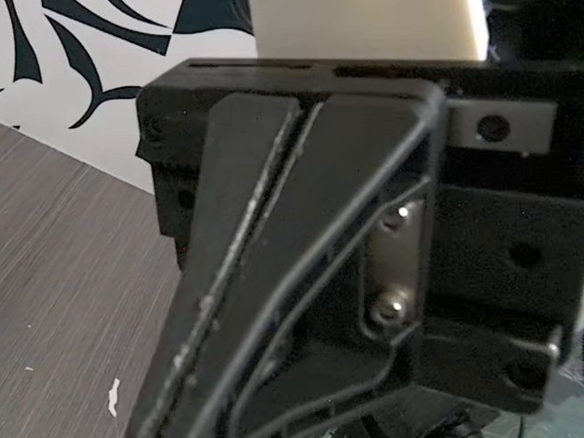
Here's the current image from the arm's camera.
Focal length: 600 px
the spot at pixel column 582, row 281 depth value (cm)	14.8
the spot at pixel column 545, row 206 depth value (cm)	14.6
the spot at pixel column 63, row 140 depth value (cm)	75.7
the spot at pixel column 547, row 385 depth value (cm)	14.9
